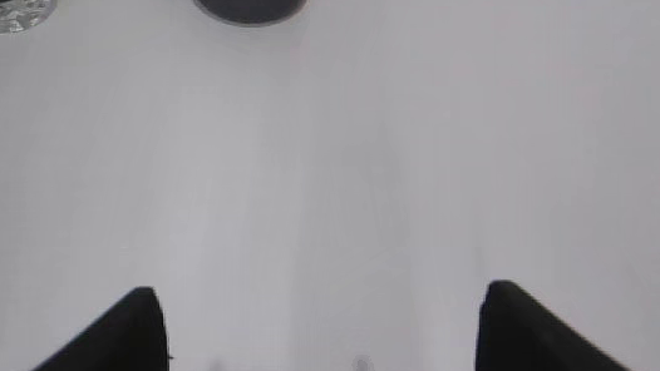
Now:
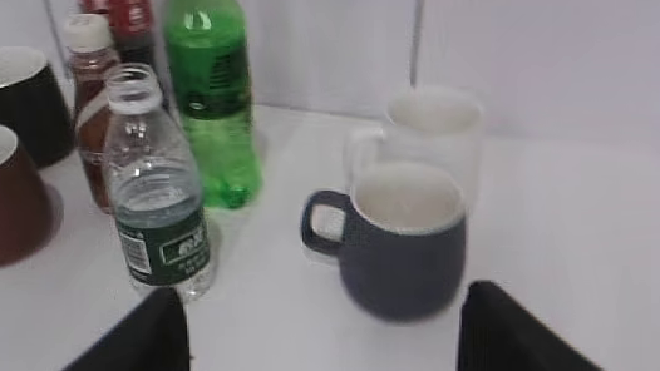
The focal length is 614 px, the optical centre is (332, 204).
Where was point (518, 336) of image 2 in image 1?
on the gripper
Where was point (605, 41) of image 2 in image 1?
out of view
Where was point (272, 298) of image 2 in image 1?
[122, 16]
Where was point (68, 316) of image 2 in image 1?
out of view
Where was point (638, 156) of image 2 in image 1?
out of view
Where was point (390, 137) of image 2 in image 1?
out of view
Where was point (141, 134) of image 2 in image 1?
out of view
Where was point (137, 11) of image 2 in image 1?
out of view
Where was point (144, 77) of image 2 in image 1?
out of view
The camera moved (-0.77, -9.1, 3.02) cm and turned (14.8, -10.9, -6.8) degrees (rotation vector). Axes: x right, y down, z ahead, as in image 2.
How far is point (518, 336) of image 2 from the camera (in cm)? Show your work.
Same point in image 1: it moves with the camera, so can't triangulate
Depth ≈ 9.6 cm
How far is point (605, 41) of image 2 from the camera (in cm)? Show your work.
Same point in image 1: out of view, so can't triangulate
Depth ≈ 53.2 cm
